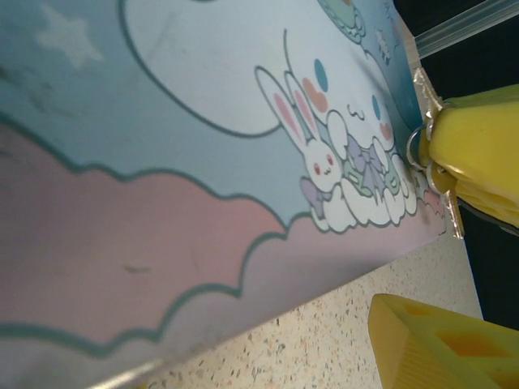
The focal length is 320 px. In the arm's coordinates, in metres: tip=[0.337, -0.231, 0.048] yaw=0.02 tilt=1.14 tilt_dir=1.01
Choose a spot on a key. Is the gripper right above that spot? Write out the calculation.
Key: at (442, 181)
Where the gripper would land: (184, 311)
Gap right in the image: about 0.035 m
Gap up in the image: about 0.040 m
Image right, in the arm's axes = (cos(yaw), sin(yaw)) = (cos(0.02), sin(0.02)) = (1.000, 0.020)
Image up, in the arm's axes = (-sin(yaw), cos(yaw)) = (-0.020, 1.000)
Move = gap right * image right + gap up * image up = 0.035 * (1.000, 0.020) + 0.040 * (-0.020, 1.000) = (0.034, 0.041) m
New position = tip + move = (0.337, -0.231) + (0.034, 0.041) = (0.371, -0.190) m
Length of the move = sqrt(0.034^2 + 0.041^2) = 0.053 m
Lined up (within 0.02 m)? 0.053 >= 0.02, so no
